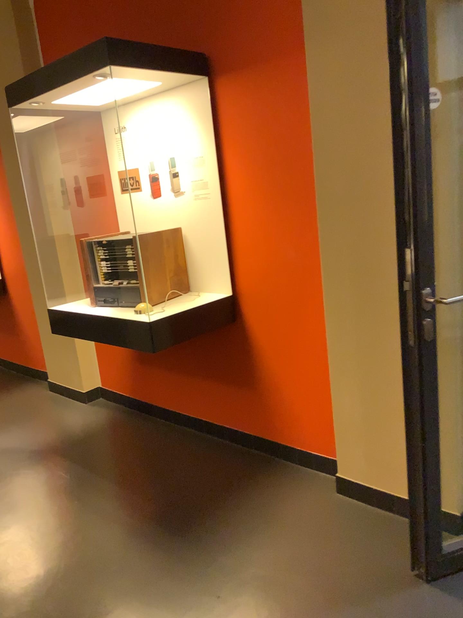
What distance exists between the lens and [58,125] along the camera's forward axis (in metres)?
3.56

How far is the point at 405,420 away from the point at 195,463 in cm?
135

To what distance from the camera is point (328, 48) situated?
1947 mm

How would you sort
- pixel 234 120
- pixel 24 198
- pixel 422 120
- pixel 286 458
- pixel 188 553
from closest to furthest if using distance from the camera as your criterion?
1. pixel 422 120
2. pixel 188 553
3. pixel 234 120
4. pixel 286 458
5. pixel 24 198

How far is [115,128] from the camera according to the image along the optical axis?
3049mm

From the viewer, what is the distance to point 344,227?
6.86 ft

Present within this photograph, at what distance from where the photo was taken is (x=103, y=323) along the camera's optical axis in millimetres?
2541

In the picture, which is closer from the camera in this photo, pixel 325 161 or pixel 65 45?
pixel 325 161

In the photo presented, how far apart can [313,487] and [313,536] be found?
1.17ft

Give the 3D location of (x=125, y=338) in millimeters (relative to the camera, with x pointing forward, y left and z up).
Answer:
(2461, 505, -172)

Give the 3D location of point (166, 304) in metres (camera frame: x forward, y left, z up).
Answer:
(2.57, 0.32, -0.01)

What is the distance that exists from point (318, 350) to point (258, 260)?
0.54m

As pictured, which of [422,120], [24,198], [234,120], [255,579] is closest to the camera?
[422,120]

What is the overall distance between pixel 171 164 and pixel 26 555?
6.63 ft

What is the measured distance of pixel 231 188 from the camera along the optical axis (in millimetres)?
2596

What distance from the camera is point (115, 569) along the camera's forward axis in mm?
2057

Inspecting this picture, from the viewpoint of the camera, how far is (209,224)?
2699 mm

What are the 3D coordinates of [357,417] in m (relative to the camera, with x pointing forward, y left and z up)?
(2.27, -0.56, -0.51)

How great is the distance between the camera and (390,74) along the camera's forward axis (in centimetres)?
150

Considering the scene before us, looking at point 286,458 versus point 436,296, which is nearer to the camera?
point 436,296

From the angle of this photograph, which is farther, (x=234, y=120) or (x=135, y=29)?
(x=135, y=29)

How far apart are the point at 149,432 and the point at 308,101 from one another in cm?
220

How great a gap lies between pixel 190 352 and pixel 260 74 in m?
1.58
